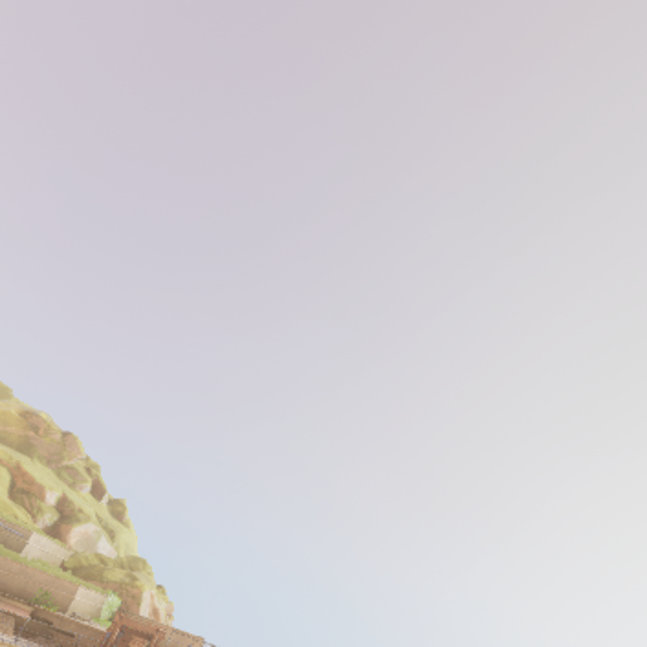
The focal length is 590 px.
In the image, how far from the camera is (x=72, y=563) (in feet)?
106

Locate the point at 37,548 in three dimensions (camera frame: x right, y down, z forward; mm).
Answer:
(-14618, 11816, 29493)

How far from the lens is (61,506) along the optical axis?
36963 millimetres

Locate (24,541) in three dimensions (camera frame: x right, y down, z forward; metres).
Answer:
(-14.68, 11.00, 28.42)

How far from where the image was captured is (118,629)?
2428cm

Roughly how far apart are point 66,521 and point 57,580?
10.0 m

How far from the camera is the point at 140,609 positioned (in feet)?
99.7

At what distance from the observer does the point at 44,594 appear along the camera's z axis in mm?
26285

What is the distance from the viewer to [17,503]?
114 feet

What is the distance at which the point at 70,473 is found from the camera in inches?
1586

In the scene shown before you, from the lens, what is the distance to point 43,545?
98.1 feet

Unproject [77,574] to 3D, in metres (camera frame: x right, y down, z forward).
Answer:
(-13.59, 14.20, 31.63)

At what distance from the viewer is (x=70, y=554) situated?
107ft
